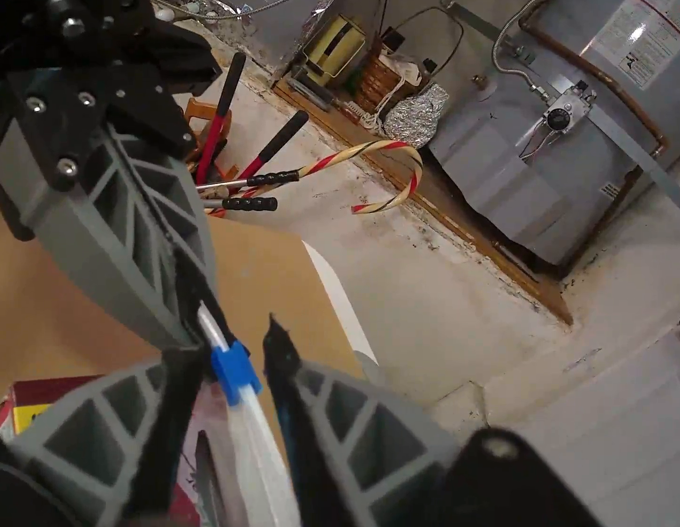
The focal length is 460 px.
The spot at (x=616, y=346) is how far from the camera? Write numbers in words.
Answer: One hundred thirty-three centimetres
What depth does the camera see the spot at (x=76, y=327) at? Write numbers in words.
Answer: Twenty-one centimetres
Identify the one closer to the camera: the spot at (x=477, y=422) or the spot at (x=125, y=118).
Answer: The spot at (x=125, y=118)
Along the viewing direction, how far away is the spot at (x=587, y=114)? Write numbers in words.
Answer: One hundred twenty-two centimetres
distance from the spot at (x=477, y=422) to the spot at (x=125, y=118)? Write numbers in words.
Answer: One hundred fifty-eight centimetres
distance camera the spot at (x=584, y=231)
Write numbers in words.
Answer: One hundred forty-five centimetres
What's the camera's distance to the spot at (x=599, y=423)? Write numbers in words.
Answer: One hundred twenty-three centimetres
